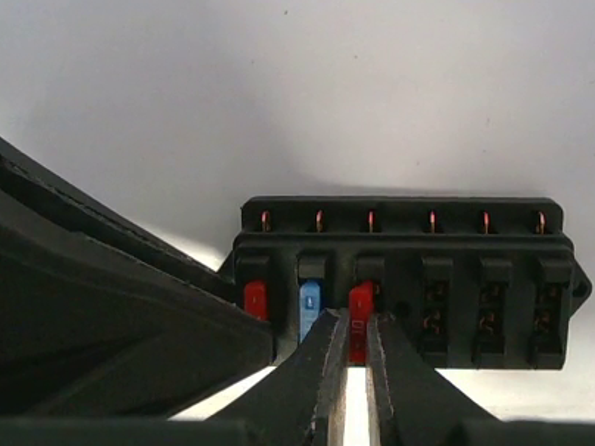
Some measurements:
1. Would the surface at x=19, y=249 be farther from the viewpoint than the surface at x=349, y=215? Answer in JSON.
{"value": false}
2. Not the pixel distance, the real one: how far is the surface at x=365, y=321 from the surface at x=218, y=36 in mm? Answer in JSON.
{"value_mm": 92}
3. How distant is the surface at x=386, y=324 from the surface at x=221, y=273 in mm? Answer in JSON.
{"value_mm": 57}
4. From where this photo was taken, how far away is the surface at x=365, y=321 in mm? Answer in JSON.
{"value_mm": 144}
5. Is the surface at x=386, y=324 in front of the surface at x=221, y=273, as seen from the camera? Answer in JSON.
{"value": true}
6. How distant is the surface at x=19, y=249 from the surface at x=349, y=215 in mm? Answer in JSON.
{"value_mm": 91}
7. distance from camera to the surface at x=246, y=2 in mm? Answer in JSON.
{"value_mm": 169}
